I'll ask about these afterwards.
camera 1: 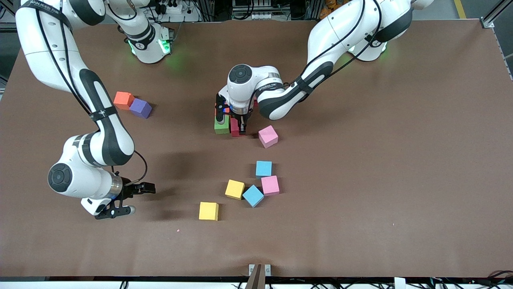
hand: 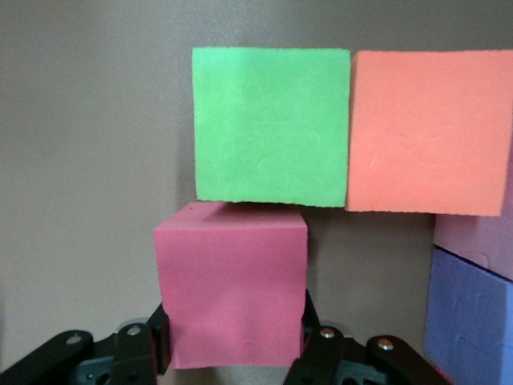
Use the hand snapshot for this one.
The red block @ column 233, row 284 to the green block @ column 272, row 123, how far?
0.063 m.
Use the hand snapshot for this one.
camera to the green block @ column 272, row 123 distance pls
0.117 m.
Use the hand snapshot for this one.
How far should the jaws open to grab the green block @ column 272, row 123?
0.058 m.
